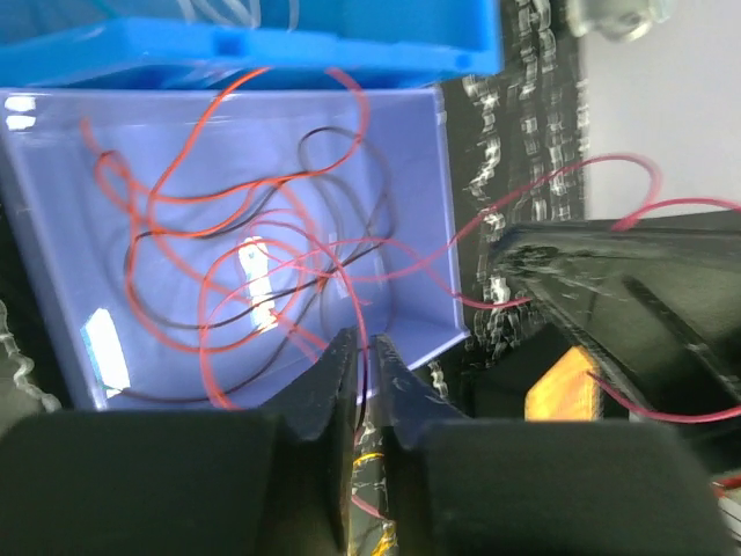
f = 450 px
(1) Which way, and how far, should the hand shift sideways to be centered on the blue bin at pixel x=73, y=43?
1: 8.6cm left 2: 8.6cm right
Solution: 1
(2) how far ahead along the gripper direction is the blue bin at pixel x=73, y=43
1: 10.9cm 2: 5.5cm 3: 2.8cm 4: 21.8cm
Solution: 2
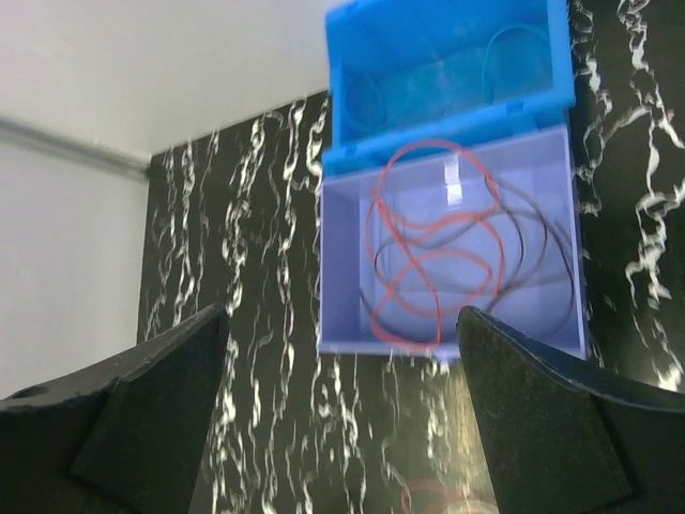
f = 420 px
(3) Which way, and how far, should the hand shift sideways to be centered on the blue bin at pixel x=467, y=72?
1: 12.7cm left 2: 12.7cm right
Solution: 2
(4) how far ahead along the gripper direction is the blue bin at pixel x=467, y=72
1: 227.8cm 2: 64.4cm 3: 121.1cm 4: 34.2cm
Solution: 4
